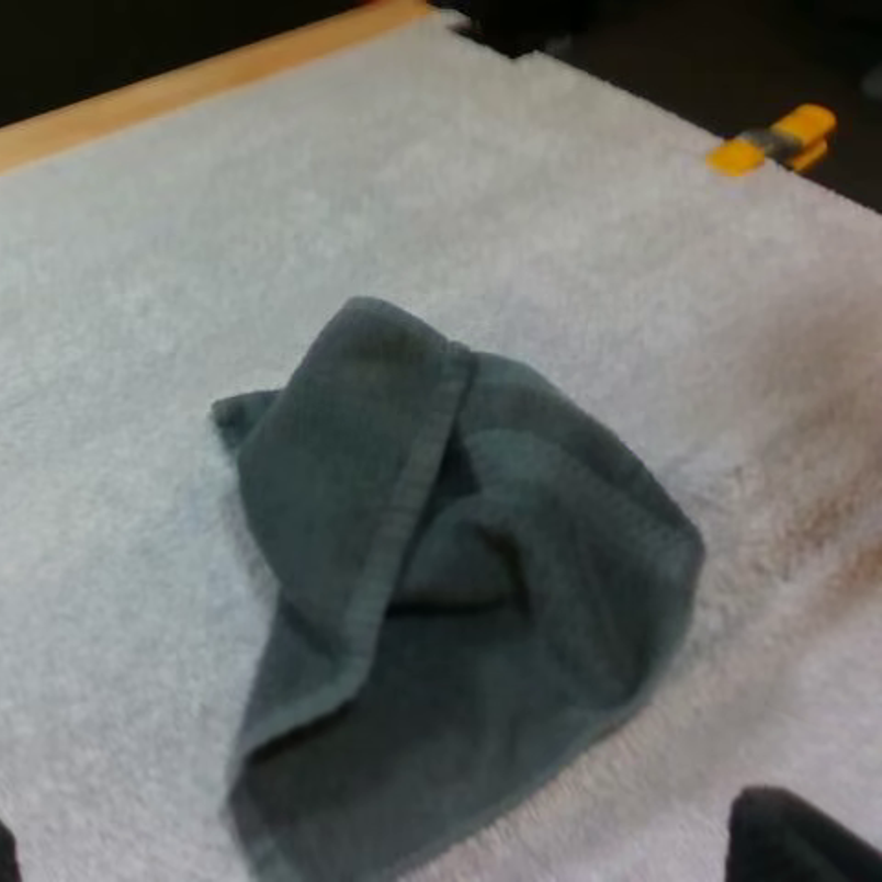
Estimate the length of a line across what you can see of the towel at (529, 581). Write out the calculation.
Physical span ≈ 17.1 cm
Edge pixels: (281, 593), (696, 573)
Span in pixels = sqrt((696 - 281)^2 + (593 - 573)^2) = 415 px
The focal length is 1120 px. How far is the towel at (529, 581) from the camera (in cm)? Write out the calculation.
Distance from the camera = focal length * physical span / span in pixels = 1120 * 17.1 / 415 = 46.1 cm
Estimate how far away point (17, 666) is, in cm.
44.8
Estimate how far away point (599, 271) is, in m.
0.605
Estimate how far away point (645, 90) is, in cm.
73.4
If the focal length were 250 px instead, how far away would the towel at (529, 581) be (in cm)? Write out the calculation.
Distance from the camera = focal length * physical span / span in pixels = 250 * 17.1 / 415 = 10.3 cm
